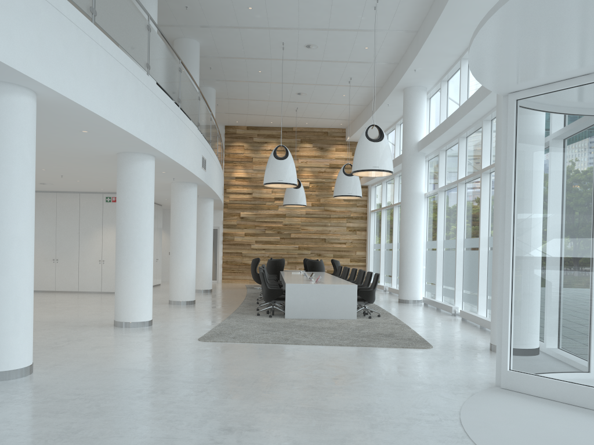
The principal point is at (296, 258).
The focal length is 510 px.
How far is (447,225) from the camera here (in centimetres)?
1354

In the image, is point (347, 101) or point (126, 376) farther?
point (347, 101)

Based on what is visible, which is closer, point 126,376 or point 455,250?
point 126,376

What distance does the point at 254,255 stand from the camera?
863 inches

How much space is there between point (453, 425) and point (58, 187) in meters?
13.6

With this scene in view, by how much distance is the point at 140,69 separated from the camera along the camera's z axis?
789 centimetres

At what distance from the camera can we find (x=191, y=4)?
36.5 feet

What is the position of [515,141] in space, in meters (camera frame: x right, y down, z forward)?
(2.29, -1.23, 5.39)

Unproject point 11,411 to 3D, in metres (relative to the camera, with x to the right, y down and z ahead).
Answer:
(-2.43, 1.30, 4.38)

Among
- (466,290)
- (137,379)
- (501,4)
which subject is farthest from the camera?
(466,290)

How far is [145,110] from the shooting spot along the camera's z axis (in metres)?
8.17

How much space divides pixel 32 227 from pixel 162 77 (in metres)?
4.55

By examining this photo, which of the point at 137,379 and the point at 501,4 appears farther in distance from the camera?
the point at 137,379

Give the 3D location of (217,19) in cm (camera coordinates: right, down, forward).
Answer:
(-182, -548, 1180)

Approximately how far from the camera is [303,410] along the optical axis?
4569 millimetres

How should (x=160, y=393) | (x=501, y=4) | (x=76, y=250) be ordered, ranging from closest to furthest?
(x=501, y=4), (x=160, y=393), (x=76, y=250)

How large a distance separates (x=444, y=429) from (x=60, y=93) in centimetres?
520

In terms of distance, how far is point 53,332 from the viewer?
27.7ft

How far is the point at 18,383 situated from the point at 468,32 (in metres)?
10.6

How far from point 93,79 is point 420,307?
9775 millimetres

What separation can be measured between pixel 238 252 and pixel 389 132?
7.89m

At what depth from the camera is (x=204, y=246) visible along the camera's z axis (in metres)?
16.7

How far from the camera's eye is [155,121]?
8655 mm
